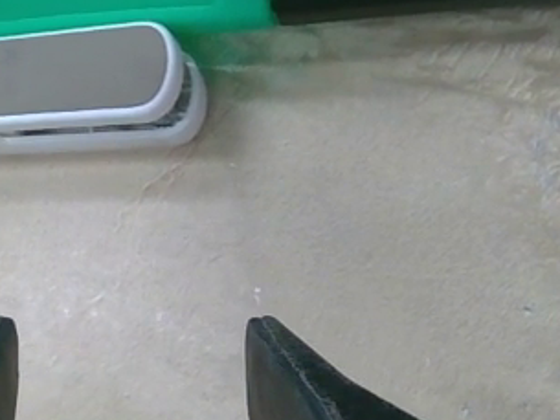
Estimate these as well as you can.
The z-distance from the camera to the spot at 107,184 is 26.3 cm.
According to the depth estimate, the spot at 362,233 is 24.3 cm from the camera.
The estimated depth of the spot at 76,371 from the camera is 25.0 cm.
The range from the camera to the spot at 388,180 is 24.5 cm.
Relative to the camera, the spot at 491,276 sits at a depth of 23.4 cm.
